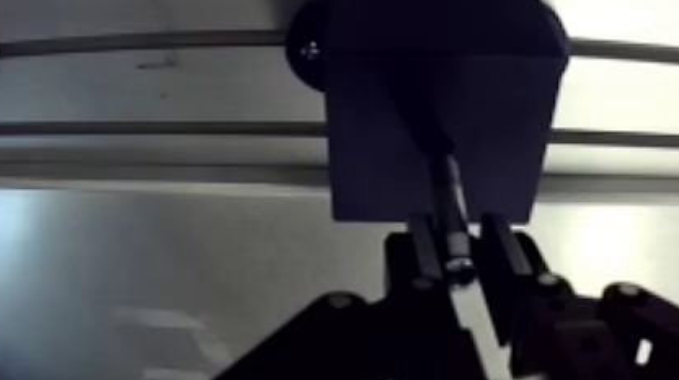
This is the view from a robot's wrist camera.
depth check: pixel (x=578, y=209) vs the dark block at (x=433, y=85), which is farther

Pixel (x=578, y=209)

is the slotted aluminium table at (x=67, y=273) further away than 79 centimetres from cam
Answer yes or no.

No

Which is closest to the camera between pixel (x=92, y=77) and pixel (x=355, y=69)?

Pixel (x=355, y=69)

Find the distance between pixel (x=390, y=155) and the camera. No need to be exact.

~21 centimetres

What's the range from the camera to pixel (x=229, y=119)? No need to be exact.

~29 centimetres

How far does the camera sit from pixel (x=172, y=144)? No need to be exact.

~31 centimetres

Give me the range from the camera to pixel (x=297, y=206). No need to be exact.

~32 centimetres

